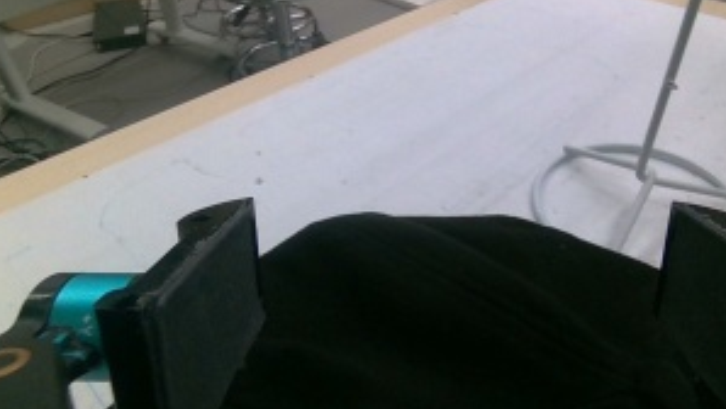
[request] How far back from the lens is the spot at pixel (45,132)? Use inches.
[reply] 64.0in.
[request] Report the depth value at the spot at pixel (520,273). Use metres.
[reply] 0.201m.
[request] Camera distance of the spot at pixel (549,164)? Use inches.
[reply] 14.2in.
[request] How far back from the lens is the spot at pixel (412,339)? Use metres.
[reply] 0.183m.
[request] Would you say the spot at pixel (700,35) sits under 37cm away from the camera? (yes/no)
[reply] No.
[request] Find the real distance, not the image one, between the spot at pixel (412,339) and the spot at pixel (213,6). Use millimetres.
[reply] 2414mm.
